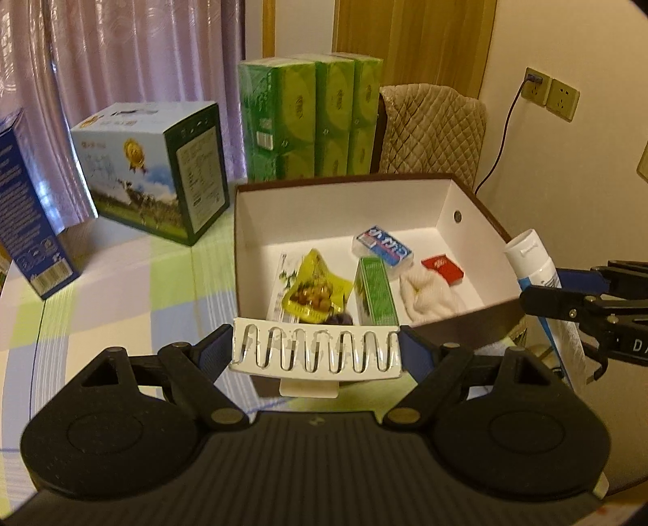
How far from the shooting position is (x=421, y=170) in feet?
2.39

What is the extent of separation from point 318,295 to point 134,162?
32.9 cm

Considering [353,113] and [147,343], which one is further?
[353,113]

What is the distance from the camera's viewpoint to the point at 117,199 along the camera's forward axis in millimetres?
449

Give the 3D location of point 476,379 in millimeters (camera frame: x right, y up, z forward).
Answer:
(53, -41, 83)

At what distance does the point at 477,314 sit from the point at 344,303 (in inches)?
6.95

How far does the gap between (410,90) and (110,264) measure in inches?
27.71

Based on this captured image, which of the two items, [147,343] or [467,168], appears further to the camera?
[467,168]

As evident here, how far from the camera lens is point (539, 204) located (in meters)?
0.67

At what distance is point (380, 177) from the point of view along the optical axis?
1.395ft

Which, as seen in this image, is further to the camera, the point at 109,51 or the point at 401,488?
the point at 109,51

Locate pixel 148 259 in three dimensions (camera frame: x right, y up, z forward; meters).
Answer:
(-0.276, -0.005, 0.442)

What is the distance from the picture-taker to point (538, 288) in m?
0.14

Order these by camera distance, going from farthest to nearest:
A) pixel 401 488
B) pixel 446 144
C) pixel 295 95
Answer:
pixel 446 144 > pixel 295 95 > pixel 401 488

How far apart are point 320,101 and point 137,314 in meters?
0.41

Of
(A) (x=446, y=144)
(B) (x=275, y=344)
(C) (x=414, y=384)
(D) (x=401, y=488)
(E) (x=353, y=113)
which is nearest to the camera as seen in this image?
(D) (x=401, y=488)

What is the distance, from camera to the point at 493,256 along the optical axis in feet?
1.24

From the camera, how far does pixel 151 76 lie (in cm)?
100.0

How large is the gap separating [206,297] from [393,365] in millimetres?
331

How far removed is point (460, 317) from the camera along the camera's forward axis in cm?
25.2

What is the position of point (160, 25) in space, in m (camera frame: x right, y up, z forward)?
(-0.637, 0.947, 0.842)

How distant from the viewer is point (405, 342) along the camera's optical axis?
5.03 inches

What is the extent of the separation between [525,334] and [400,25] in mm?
939
